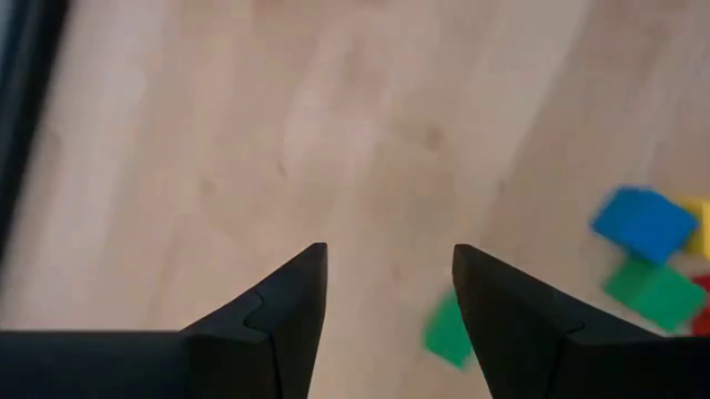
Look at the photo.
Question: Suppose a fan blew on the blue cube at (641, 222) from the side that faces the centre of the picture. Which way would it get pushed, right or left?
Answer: right

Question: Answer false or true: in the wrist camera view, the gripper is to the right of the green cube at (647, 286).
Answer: false

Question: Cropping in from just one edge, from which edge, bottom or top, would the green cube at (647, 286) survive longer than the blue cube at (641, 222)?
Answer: top

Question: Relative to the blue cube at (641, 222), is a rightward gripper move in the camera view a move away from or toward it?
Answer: toward

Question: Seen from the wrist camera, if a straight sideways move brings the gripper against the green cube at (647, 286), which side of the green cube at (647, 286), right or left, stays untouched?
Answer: right

